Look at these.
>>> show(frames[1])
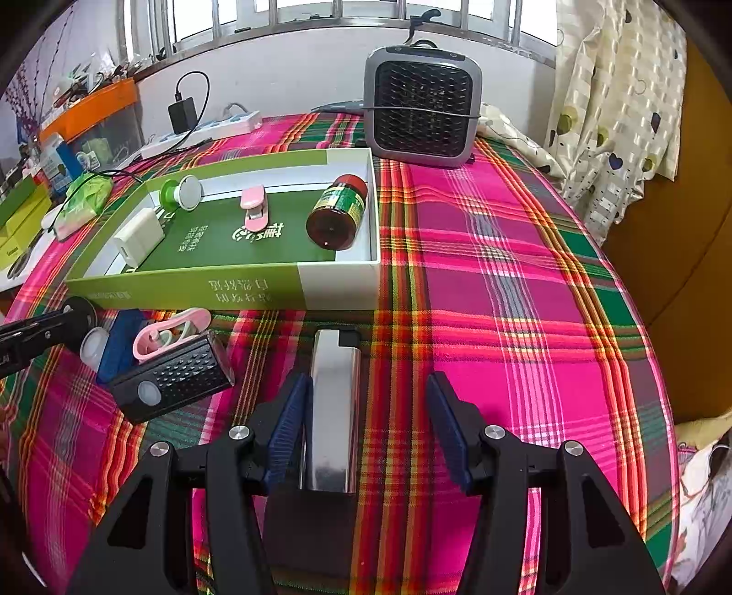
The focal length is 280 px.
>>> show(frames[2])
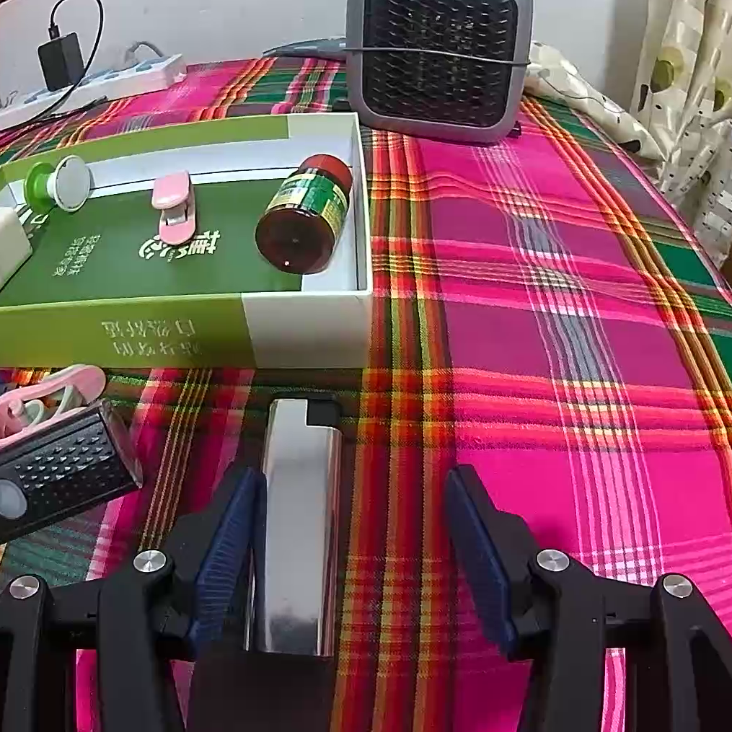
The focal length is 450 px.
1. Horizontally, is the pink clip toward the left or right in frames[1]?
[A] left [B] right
[A]
